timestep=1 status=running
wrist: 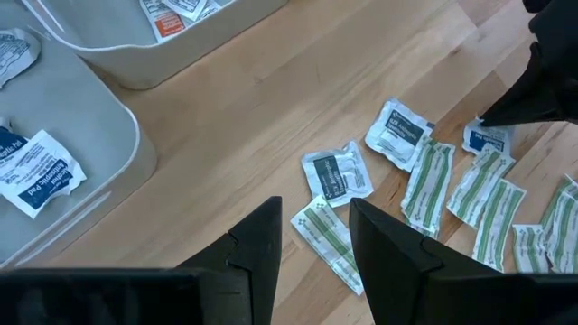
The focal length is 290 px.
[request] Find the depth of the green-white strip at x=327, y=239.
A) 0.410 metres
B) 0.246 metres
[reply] B)
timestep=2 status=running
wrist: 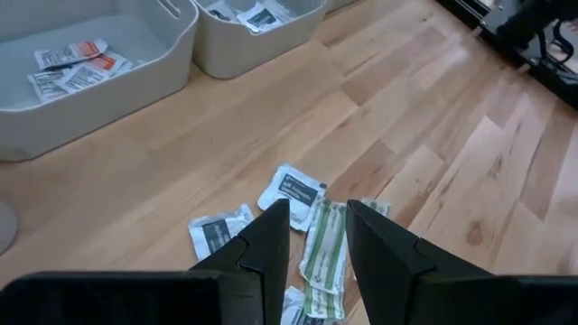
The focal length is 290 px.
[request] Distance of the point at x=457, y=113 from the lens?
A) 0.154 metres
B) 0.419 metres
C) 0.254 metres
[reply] B)
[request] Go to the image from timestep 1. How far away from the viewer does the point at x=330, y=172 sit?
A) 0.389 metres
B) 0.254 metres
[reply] B)
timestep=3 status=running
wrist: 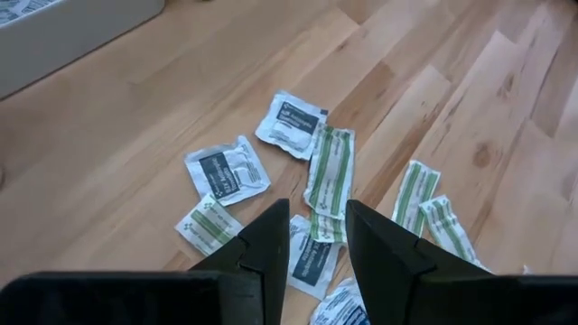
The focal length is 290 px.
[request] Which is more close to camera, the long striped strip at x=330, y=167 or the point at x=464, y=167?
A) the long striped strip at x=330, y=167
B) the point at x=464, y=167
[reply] A)
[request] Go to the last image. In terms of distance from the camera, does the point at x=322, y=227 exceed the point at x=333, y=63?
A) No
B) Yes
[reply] A)
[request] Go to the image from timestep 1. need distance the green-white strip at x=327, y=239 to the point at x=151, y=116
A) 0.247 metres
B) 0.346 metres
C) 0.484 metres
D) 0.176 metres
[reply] D)
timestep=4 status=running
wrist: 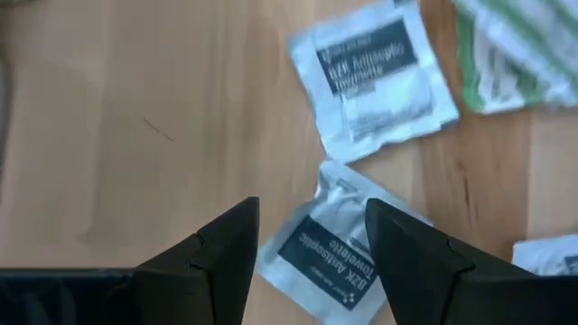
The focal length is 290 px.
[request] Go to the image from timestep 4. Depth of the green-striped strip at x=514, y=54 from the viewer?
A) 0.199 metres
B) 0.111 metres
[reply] B)
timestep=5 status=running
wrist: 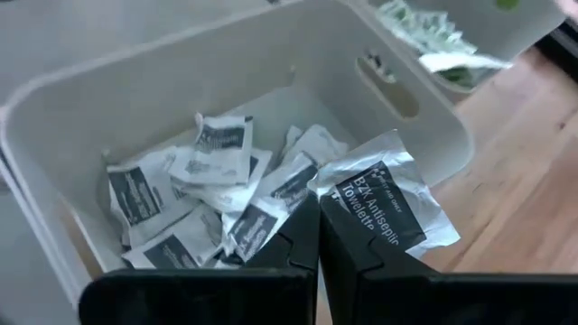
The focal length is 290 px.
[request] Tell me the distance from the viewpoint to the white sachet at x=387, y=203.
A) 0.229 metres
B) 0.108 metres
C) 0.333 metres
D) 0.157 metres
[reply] B)
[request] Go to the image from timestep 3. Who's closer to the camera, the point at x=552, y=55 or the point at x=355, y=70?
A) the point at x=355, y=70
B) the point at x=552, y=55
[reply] A)
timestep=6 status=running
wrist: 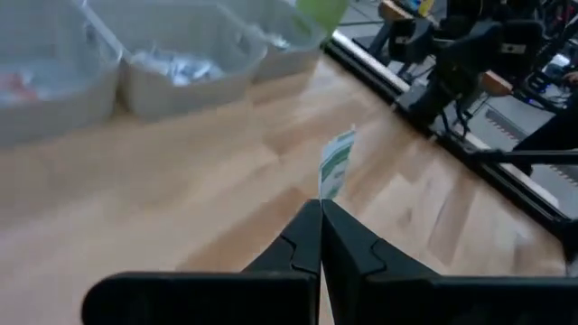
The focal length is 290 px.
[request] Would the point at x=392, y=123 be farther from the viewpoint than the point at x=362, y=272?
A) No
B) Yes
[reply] B)
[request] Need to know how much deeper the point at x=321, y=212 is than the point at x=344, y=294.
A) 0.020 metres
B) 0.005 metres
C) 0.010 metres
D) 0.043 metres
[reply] A)
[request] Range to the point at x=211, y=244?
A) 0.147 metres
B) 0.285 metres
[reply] B)
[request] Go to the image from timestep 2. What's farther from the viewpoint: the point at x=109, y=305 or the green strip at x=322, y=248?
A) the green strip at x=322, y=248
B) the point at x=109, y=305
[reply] A)
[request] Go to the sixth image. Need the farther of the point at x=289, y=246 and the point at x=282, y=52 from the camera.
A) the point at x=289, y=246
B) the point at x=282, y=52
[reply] B)
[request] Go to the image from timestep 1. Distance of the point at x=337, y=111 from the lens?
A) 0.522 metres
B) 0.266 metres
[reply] B)
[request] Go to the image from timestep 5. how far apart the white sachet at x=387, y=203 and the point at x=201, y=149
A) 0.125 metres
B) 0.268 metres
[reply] A)
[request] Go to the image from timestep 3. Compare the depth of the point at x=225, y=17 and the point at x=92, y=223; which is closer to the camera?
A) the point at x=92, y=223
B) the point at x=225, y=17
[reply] A)
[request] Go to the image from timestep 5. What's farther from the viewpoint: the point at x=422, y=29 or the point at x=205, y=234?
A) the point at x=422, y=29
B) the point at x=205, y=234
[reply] A)
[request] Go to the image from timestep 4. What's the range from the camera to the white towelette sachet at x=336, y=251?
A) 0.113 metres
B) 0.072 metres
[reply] A)
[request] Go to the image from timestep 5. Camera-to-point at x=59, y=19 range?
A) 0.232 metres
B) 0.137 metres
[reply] A)
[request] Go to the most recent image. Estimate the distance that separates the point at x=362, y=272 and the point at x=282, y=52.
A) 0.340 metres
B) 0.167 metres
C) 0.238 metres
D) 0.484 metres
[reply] D)
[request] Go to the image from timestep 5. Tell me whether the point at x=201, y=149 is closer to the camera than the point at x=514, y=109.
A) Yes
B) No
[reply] A)
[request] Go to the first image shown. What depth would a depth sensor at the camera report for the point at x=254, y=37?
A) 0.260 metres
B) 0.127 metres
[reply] A)
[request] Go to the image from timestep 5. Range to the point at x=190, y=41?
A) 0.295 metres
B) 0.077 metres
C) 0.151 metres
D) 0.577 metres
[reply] C)
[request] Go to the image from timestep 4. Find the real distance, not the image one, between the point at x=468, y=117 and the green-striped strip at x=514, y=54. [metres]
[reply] 0.029 metres
